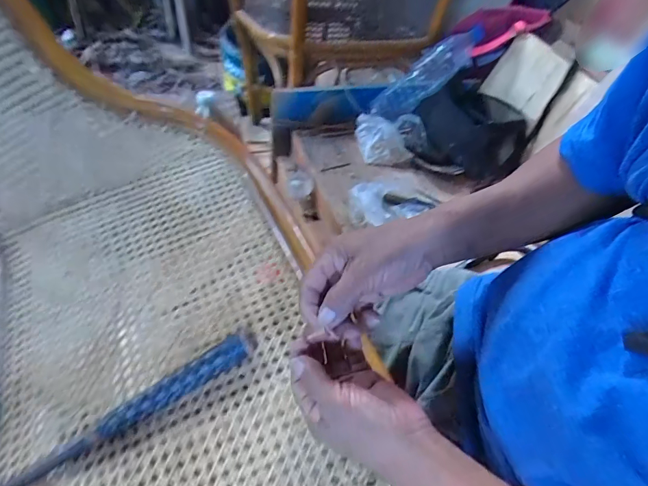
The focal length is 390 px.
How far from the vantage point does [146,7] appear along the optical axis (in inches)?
87.49

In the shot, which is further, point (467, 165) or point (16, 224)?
point (467, 165)

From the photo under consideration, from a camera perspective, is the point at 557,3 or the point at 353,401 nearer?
the point at 353,401

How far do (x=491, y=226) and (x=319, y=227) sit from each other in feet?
1.549

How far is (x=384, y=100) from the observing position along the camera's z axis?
874mm

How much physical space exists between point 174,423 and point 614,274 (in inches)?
15.80

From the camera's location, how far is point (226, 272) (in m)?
0.491

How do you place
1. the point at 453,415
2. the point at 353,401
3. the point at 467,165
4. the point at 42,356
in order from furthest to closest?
the point at 467,165
the point at 42,356
the point at 453,415
the point at 353,401

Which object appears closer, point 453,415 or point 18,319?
point 453,415

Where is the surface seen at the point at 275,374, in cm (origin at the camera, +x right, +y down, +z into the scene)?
(-5.1, 13.7, 40.6)

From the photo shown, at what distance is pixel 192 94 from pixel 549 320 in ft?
5.823

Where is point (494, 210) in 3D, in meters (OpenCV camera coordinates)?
(0.145, -0.028, 0.332)

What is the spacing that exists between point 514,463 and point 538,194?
21.4 centimetres

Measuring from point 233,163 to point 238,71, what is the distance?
117.0 centimetres

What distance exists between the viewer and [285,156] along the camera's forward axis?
92.3 cm

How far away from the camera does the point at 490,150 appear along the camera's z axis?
0.808 meters

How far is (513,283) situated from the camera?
333 millimetres

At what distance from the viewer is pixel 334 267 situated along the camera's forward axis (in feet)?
1.078

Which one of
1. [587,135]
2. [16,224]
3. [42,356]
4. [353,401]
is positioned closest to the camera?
[353,401]

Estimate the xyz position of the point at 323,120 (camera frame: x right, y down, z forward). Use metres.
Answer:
(-0.001, -0.272, 0.863)

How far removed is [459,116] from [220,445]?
77.2cm

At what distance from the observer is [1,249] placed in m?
0.560

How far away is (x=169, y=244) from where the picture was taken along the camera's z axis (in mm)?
527
